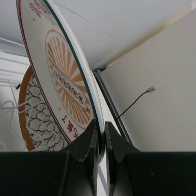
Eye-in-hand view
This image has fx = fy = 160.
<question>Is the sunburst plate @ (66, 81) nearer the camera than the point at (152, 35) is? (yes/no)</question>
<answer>yes</answer>
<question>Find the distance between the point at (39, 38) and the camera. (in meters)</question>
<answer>About 0.192 meters.</answer>
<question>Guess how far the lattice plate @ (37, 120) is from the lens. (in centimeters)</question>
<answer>Approximately 32.4 centimeters.</answer>
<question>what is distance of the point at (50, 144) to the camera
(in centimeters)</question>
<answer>It's about 31.2 centimeters away.</answer>
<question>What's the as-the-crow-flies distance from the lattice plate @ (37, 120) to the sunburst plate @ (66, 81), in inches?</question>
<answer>Straight line: 6.9 inches.</answer>
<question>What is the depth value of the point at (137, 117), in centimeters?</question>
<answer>Depth: 85.6 centimeters.</answer>
